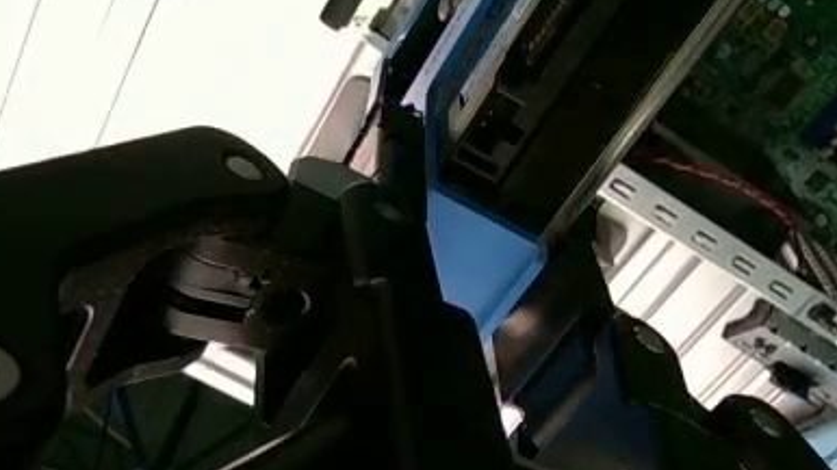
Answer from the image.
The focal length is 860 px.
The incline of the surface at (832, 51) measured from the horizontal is 1 degree.
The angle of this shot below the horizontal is 61 degrees.
